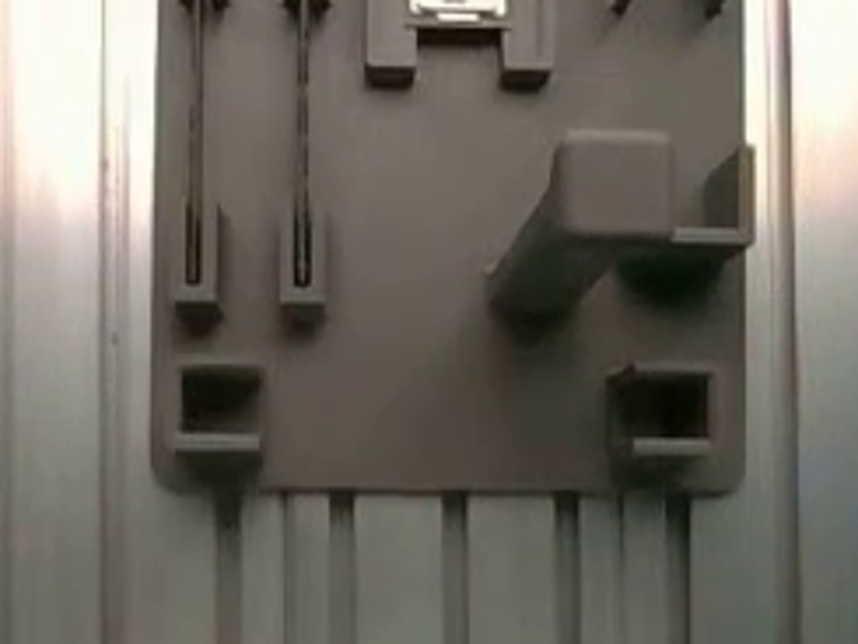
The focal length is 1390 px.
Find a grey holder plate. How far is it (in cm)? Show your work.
Position in the image: (450, 278)
Endpoints: (159, 180), (751, 180)
Apparent span = 751 - 159 = 592 px
Actual span ≈ 20.1 cm
Depth = focal length · actual span / apparent span = 1390 · 20.1 / 592 = 47.2 cm
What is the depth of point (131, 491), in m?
0.48
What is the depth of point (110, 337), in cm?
48.3
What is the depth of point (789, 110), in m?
0.50
